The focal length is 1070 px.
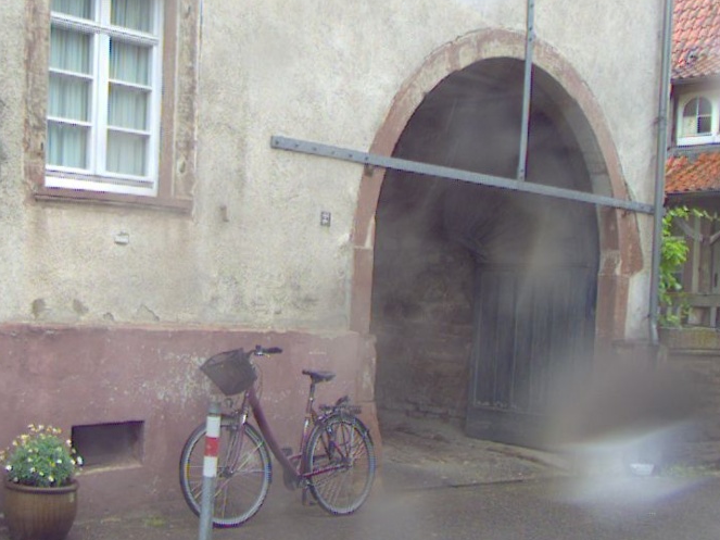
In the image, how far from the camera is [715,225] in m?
20.5

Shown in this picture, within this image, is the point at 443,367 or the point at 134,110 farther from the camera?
the point at 443,367

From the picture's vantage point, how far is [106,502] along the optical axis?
6732 mm

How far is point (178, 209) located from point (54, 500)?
7.22 ft

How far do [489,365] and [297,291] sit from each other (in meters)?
4.63

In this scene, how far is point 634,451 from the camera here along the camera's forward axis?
11.8 meters

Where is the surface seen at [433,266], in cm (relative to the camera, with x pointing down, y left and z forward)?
(-3, -83, 1315)

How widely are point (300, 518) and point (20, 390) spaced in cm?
229

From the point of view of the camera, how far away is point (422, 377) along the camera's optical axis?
13152 millimetres

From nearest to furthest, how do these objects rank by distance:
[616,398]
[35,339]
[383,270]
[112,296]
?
[35,339] → [112,296] → [616,398] → [383,270]

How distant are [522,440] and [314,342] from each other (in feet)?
14.6

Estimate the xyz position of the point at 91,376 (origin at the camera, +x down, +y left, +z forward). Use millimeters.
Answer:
(648, 1710, 6652)

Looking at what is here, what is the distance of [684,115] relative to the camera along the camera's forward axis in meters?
23.1

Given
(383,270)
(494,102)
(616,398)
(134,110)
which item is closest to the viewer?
(134,110)

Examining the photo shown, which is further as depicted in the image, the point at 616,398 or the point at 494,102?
the point at 494,102

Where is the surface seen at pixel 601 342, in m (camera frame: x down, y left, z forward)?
(0.72, -2.37, 11.48)

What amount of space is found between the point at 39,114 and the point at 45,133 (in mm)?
125

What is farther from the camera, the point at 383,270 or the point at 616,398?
the point at 383,270

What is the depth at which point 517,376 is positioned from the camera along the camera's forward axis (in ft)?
39.8

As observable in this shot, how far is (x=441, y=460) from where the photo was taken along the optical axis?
10525 millimetres

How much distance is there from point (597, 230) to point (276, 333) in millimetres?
4848

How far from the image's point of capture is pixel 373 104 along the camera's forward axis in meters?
8.78

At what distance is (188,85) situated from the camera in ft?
24.3
